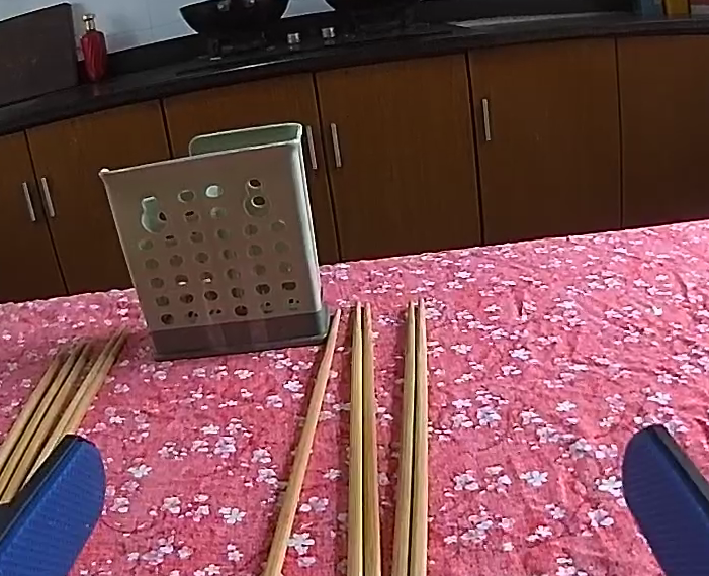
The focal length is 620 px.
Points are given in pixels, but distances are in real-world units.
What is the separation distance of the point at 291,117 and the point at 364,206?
29.4cm

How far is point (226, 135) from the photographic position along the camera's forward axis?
43.0 centimetres

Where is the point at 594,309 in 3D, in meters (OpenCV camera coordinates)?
(0.173, 0.017, 0.429)

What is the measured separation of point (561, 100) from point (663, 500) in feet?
5.201

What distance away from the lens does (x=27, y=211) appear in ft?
4.944

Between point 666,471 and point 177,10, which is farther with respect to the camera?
point 177,10

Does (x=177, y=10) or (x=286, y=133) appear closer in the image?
(x=286, y=133)

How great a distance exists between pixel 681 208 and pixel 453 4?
39.06 inches

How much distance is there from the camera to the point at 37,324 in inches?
20.52

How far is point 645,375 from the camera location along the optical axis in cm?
34.6

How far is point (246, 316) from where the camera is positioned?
0.431 meters

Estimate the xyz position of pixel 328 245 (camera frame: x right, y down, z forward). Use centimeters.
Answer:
(-6.8, -11.1, 162.2)

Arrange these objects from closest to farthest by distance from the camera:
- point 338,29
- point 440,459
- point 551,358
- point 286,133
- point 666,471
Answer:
point 666,471 → point 440,459 → point 551,358 → point 286,133 → point 338,29

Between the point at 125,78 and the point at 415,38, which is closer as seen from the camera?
the point at 415,38

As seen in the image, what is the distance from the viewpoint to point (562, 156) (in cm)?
157.1

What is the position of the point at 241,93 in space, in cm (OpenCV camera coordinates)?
(-27.5, -46.8, 144.4)

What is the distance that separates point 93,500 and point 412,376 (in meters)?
0.281

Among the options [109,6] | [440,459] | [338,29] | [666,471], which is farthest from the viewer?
[109,6]

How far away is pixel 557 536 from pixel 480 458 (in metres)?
0.066

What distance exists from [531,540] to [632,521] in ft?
0.154

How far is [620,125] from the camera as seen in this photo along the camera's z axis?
5.073 feet

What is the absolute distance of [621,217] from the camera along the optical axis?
5.439ft

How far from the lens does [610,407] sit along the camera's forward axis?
323 millimetres
